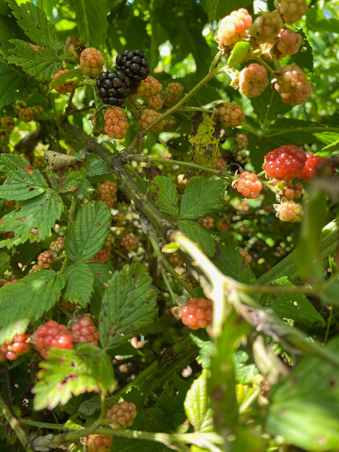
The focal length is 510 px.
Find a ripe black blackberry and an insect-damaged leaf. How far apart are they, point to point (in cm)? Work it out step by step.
Ripe black blackberry: at (113, 87), depth: about 22.8 cm
Insect-damaged leaf: at (203, 142), depth: about 25.3 cm
Offset across the image: about 4.6 cm
Depth offset = 25.3 - 22.8 = 2.5 cm
Distance = sqrt(offset across the image^2 + depth offset^2) = sqrt(4.6^2 + 2.5^2) = 5.2 cm
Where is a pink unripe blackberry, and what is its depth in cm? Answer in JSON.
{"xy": [233, 27], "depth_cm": 19.2}
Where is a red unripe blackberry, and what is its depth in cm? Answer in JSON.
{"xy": [285, 162], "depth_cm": 21.1}
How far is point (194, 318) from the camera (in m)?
0.182
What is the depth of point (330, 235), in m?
0.249
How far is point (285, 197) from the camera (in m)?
0.218
